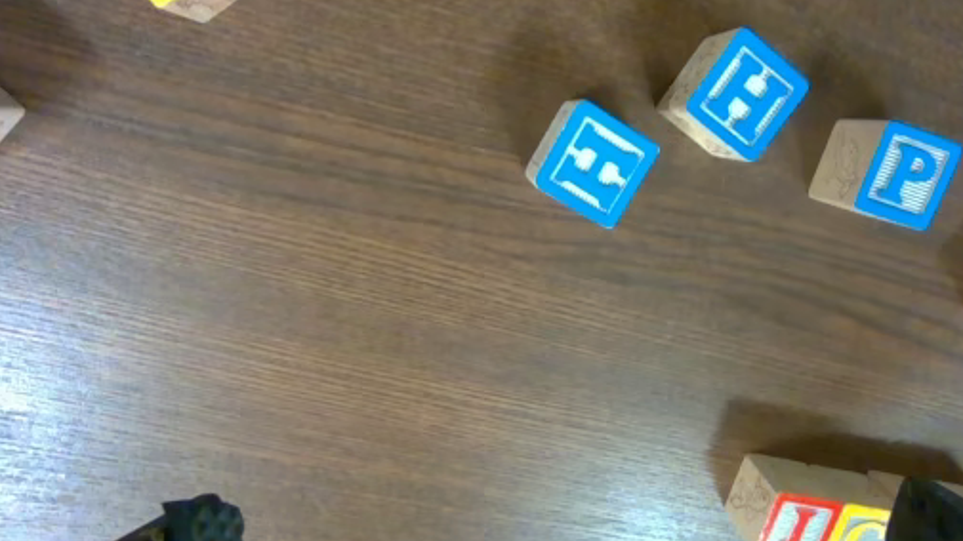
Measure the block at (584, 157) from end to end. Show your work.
Physical size ≈ 3.3 cm
Edges: (546, 134), (635, 189)
Size in the image = √((635 - 546)² + (189 - 134)²) = 105 px
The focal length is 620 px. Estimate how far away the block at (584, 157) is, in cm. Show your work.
Distance = focal length × physical size / size in the image = 620 × 3.3 / 105 = 19.5 cm
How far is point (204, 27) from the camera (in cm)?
19.7
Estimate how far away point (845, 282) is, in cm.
25.0
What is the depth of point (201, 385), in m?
0.231
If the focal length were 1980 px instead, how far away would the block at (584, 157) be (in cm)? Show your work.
Distance = focal length × physical size / size in the image = 1980 × 3.3 / 105 = 62.2 cm
